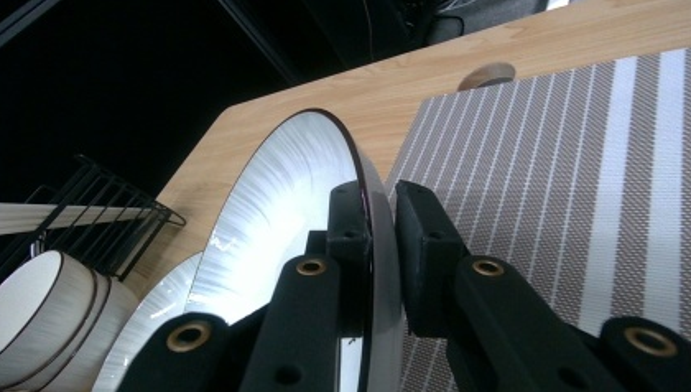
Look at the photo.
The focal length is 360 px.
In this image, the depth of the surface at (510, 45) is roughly 32.0 cm.
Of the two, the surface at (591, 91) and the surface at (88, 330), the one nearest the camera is the surface at (591, 91).
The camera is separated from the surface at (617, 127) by 21.4 cm.
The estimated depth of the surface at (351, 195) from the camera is 9.7 cm.
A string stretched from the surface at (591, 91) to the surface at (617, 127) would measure 4.0 cm.
